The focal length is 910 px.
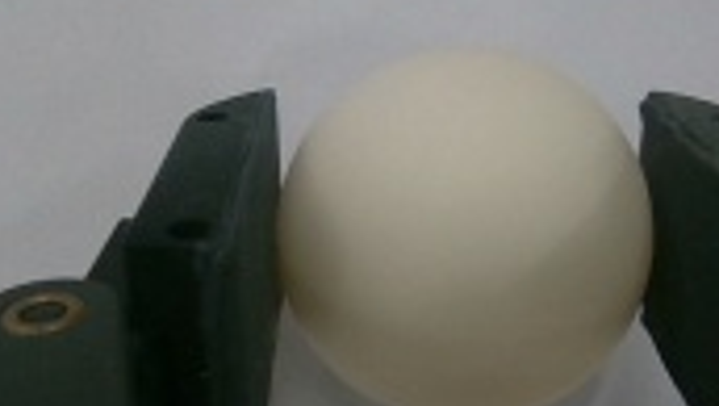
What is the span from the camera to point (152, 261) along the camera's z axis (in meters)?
0.075

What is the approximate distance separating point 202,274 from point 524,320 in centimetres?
2.8

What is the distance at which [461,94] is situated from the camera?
82 mm

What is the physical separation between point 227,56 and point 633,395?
7.0 cm

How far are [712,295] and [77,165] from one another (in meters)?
0.078

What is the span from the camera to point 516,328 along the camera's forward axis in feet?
0.259

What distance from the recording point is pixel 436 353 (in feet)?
0.266

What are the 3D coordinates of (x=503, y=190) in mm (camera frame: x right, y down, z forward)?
(12, -1, 77)

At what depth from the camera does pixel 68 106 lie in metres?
0.121

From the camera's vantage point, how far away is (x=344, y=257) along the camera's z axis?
8.3 centimetres

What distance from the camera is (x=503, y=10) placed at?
133mm

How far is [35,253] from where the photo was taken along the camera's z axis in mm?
113

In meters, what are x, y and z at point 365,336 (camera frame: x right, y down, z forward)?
(0.001, 0.013, 0.084)

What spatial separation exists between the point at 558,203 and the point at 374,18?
60mm

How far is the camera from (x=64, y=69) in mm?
122

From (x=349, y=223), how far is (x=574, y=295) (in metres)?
0.021

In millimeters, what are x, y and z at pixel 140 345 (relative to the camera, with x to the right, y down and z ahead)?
(-18, 12, 77)
